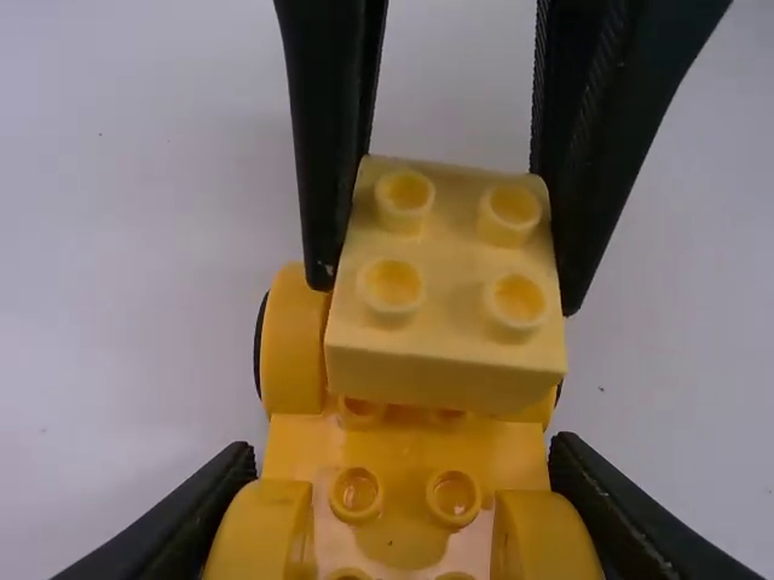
**What's the gripper-frame vertical offset between the gripper's line and the pale yellow block at (448, 328)? A rough figure will do.**
Up: 4 centimetres.

